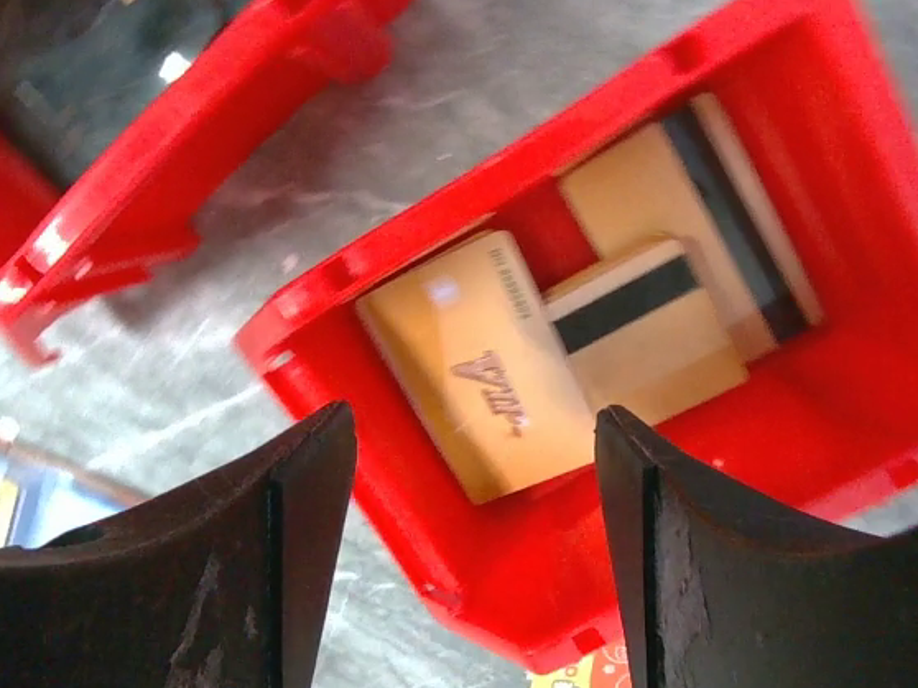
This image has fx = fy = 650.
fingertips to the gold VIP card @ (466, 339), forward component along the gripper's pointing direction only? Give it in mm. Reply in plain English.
Depth-wise, along the approach, the gold VIP card @ (466, 339) lies in front of the fingers by 54 mm.

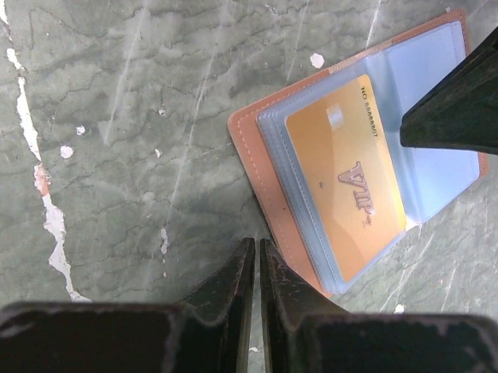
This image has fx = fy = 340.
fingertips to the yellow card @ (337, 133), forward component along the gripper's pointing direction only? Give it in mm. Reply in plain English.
Depth-wise, along the approach, the yellow card @ (337, 133) lies in front of the fingers by 38 mm.

